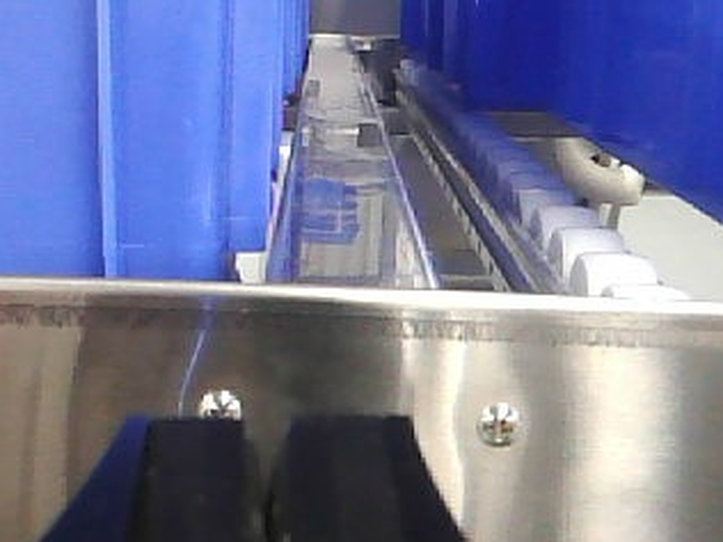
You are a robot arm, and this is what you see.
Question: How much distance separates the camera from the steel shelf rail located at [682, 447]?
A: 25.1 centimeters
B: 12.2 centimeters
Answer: A

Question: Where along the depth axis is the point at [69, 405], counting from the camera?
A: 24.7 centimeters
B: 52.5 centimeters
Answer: A

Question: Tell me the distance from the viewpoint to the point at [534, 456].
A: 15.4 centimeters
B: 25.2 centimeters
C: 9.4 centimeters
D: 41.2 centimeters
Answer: B

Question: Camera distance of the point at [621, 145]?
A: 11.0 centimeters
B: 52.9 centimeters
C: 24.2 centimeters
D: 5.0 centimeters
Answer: B

